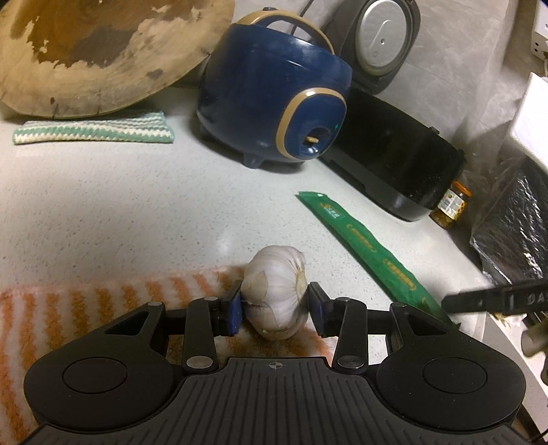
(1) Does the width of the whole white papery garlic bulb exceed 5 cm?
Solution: No.
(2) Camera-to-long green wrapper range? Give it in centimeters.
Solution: 23.0 cm.
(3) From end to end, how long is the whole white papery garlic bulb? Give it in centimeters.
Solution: 5.3 cm.
